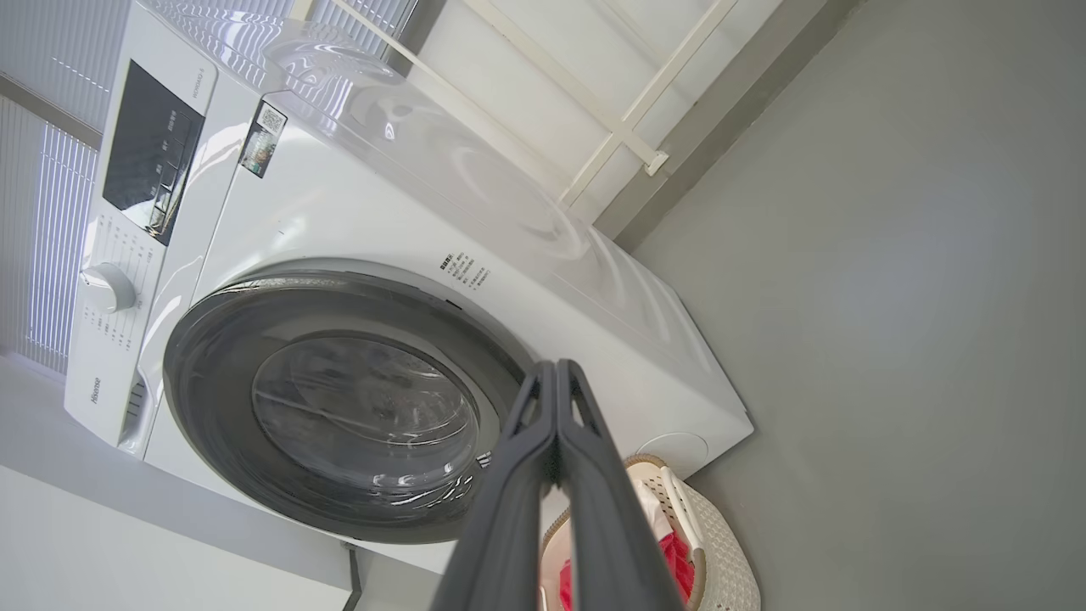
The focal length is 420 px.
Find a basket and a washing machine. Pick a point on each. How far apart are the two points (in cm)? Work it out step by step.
Basket: pixel (725, 586), depth ≈ 42.3 cm
Washing machine: pixel (337, 277), depth ≈ 39.9 cm
Offset in the image plane ≈ 50.0 cm
Depth offset = 42.3 − 39.9 = 2.4 cm
Straight-line distance = √(offset in the image plane² + depth offset²) = √(50.0² + 2.4²) = 50.1 cm
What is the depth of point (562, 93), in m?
1.236
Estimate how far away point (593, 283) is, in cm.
57.0
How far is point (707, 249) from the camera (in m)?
0.956
